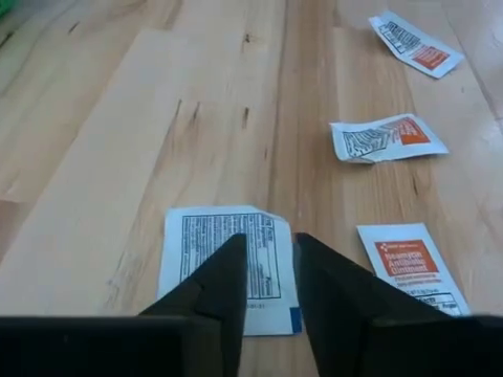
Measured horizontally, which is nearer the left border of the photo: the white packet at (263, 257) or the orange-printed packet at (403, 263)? the white packet
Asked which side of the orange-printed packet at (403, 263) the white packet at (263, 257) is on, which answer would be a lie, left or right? right
